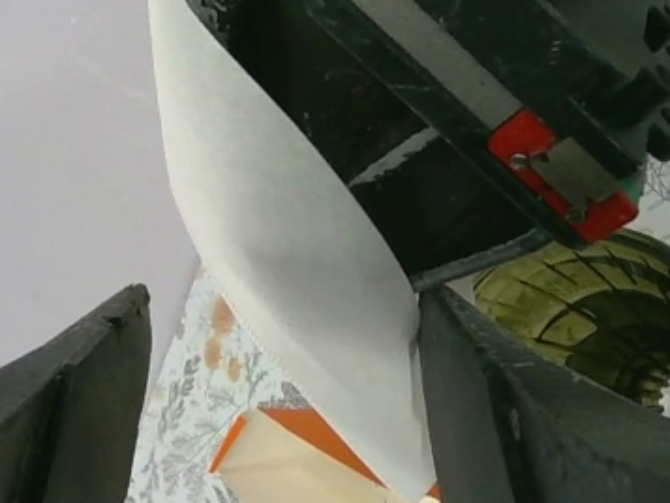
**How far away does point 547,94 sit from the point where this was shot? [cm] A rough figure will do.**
8 cm

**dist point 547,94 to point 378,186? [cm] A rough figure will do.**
5 cm

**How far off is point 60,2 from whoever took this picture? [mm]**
571 mm

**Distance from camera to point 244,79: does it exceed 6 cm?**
yes

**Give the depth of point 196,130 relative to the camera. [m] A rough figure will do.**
0.14 m

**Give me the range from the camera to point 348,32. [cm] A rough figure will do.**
9 cm

